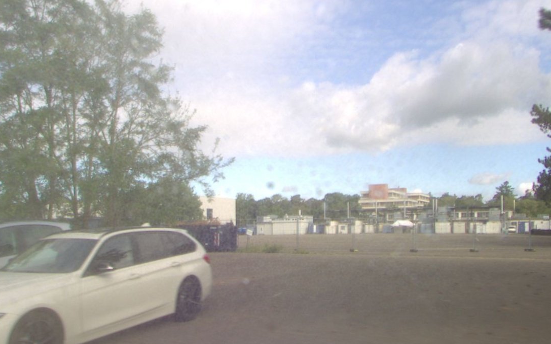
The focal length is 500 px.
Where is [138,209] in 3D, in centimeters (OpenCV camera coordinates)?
(-575, 149, 2038)

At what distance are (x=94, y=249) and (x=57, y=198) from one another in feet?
51.5

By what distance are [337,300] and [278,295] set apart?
1.21m

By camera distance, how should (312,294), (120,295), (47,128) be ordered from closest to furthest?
(120,295)
(312,294)
(47,128)

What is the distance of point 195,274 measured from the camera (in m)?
7.52

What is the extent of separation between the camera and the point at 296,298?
30.2 ft

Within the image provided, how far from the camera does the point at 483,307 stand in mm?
8177

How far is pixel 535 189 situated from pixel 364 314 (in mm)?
42974

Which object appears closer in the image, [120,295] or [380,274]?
[120,295]

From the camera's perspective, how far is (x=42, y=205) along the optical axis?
16.7m

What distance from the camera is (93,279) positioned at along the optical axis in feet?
18.6

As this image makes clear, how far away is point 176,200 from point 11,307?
1633cm

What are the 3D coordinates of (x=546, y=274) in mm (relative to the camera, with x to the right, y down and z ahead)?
(6525, 2415, 12524)

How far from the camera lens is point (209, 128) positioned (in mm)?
19651

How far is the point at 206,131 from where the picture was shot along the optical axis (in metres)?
19.6

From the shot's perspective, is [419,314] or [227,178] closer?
[419,314]

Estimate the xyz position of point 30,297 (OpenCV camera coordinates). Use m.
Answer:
(-2.56, 1.25, 4.90)

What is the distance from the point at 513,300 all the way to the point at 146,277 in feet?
20.7

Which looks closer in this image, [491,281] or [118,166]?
[491,281]

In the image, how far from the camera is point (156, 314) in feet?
21.9

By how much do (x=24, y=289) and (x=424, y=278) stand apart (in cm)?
918

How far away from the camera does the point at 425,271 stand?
43.6 feet

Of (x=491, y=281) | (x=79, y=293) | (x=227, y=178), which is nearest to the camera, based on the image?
(x=79, y=293)
